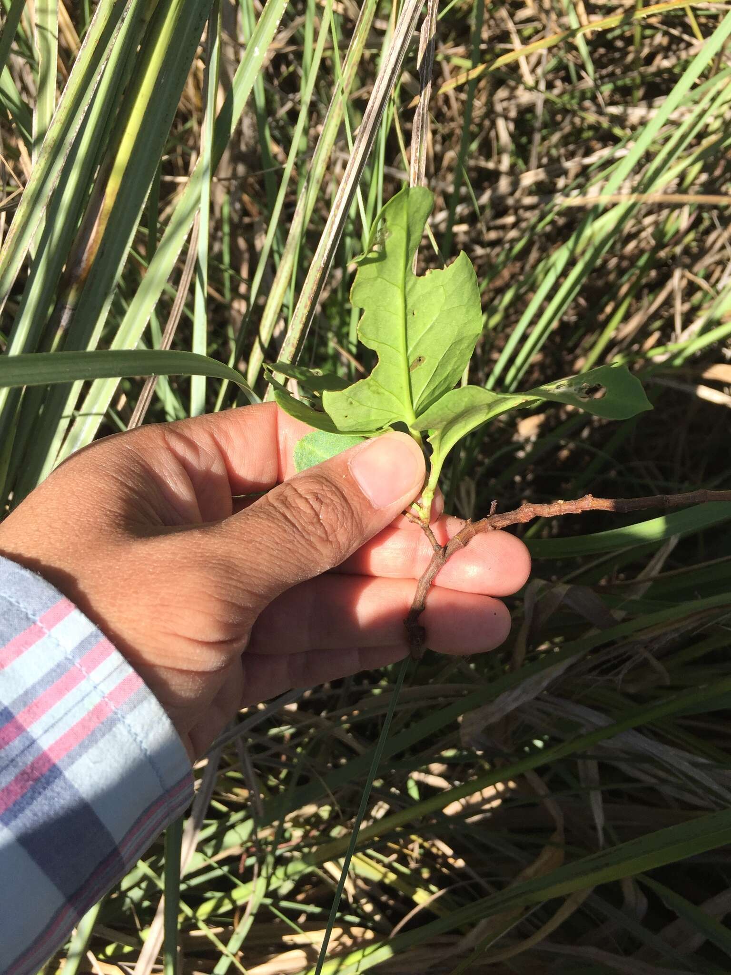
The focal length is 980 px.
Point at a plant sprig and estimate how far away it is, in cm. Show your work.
Location: (425, 356)
Edges: (276, 364), (650, 409)
Size in pixels = sqrt((650 - 276)^2 + (409 - 364)^2) = 377 px
Real size ≈ 9.6 cm
Depth = focal length * real size / size in pixels = 980 * 9.6 / 377 = 25.0 cm
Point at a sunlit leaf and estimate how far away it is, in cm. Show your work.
Location: (407, 322)
Edges: (389, 425), (426, 189)
Size in pixels = sqrt((426 - 389)^2 + (425 - 189)^2) = 239 px
Real size ≈ 6.0 cm
Depth = focal length * real size / size in pixels = 980 * 6.0 / 239 = 24.6 cm
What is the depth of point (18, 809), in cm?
24.6
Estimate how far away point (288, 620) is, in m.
0.36
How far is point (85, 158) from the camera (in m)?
0.30
